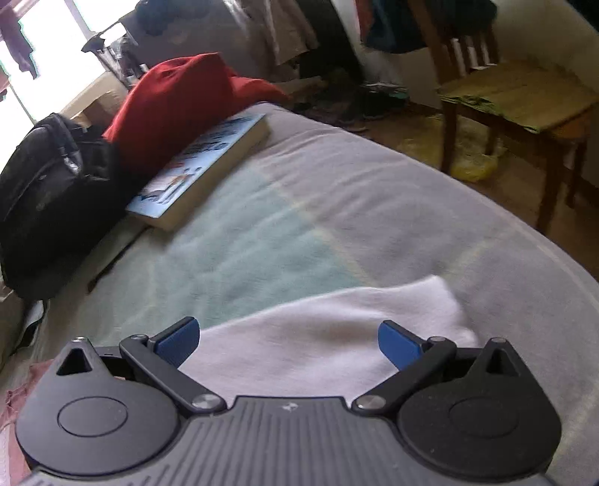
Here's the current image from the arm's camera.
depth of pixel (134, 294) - 29 centimeters
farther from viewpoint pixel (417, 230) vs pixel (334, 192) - Pixel (334, 192)
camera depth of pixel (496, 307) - 14 centimeters
